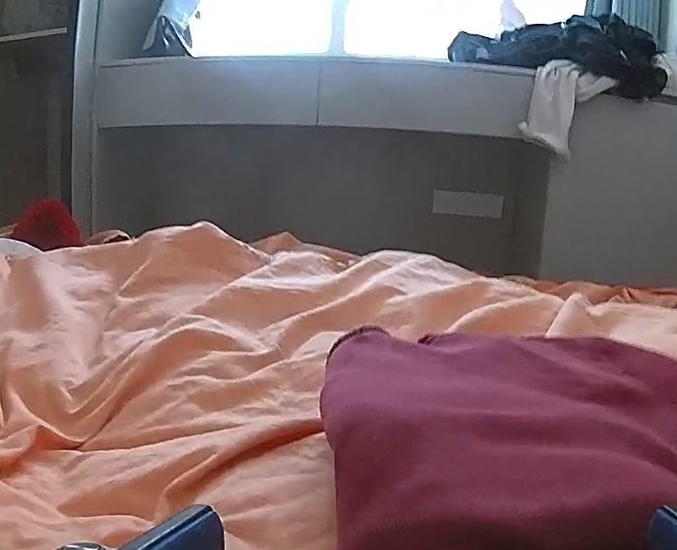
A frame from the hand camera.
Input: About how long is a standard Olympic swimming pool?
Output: A standard Olympic swimming pool is 50 metres long.
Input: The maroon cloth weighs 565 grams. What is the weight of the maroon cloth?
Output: The maroon cloth weighs 565 grams.
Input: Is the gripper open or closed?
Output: Open
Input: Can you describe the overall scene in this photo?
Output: The view looks low across a bed with rumpled peach-orange bedding and a maroon cloth lying on top. Behind it is a bright window with a ledge, where dark and white clothes are heaped on the right. Something bright red sits at the far left of the bed.
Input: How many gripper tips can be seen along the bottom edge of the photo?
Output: Two
Input: hey which is further back, point (x=588, y=234) or point (x=365, y=226)
Output: Point (x=365, y=226)
